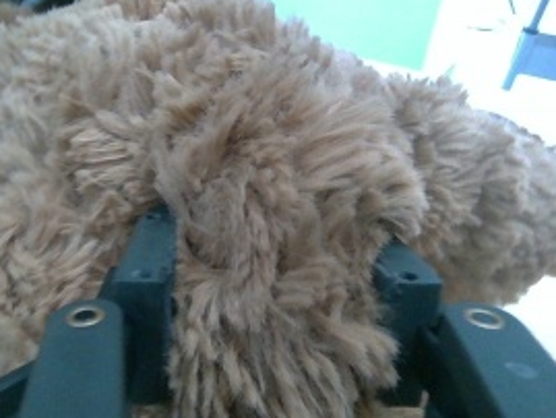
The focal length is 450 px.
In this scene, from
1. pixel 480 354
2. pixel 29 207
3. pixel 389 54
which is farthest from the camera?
pixel 389 54

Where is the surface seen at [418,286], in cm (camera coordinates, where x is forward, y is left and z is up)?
(7.7, -2.3, -1.3)

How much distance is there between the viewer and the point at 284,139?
0.08 metres

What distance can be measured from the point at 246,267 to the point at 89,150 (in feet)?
0.13

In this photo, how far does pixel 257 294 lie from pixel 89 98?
0.176ft

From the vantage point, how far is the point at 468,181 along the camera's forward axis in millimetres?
101

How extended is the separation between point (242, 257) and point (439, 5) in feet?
5.71

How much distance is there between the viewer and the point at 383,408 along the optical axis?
0.08m

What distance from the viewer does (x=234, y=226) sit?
0.260ft

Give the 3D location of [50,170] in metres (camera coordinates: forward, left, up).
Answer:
(0.088, 0.047, 0.008)

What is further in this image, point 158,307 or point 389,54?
point 389,54

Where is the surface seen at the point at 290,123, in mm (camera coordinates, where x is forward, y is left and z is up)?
(85, -2, 16)

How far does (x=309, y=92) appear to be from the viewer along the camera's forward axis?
0.283ft

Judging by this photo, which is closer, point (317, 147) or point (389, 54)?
point (317, 147)

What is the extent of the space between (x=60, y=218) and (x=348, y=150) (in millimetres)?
58

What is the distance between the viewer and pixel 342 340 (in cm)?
7.7

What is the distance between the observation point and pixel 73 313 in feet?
0.22

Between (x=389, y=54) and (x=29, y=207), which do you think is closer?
(x=29, y=207)

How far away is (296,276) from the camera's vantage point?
0.261 ft

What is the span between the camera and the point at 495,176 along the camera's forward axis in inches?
4.05

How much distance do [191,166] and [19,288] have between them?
0.04 meters

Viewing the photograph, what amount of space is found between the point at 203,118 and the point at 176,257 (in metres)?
0.03

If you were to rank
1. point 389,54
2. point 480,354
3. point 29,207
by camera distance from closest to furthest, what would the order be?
point 480,354
point 29,207
point 389,54
